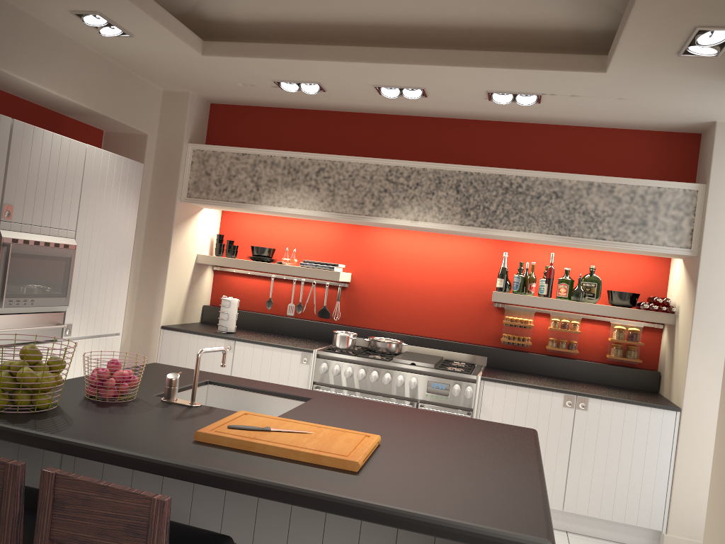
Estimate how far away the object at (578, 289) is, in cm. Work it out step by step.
Endpoints: (579, 275), (579, 301)
Real span ≈ 20.5 cm
Span in the image = 301 - 275 = 26 px
Focal length ≈ 630 px
Depth = focal length × real span / span in the image = 630 × 20.5 / 26 = 496.7 cm
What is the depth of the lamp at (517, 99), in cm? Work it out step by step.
Endpoints: (488, 97), (540, 100)
Real span ≈ 36.2 cm
Span in the image = √((540 - 488)² + (100 - 97)²) = 52 px
Depth = focal length × real span / span in the image = 630 × 36.2 / 52 = 438.6 cm
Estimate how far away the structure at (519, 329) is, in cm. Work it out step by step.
Endpoints: (519, 307), (514, 345)
Real span ≈ 32.7 cm
Span in the image = √((519 - 514)² + (345 - 307)²) = 38 px
Depth = focal length × real span / span in the image = 630 × 32.7 / 38 = 542.1 cm
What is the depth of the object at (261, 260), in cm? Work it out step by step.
Endpoints: (251, 259), (272, 260)
Real span ≈ 19.6 cm
Span in the image = √((272 - 251)² + (260 - 259)²) = 21 px
Depth = focal length × real span / span in the image = 630 × 19.6 / 21 = 588.0 cm
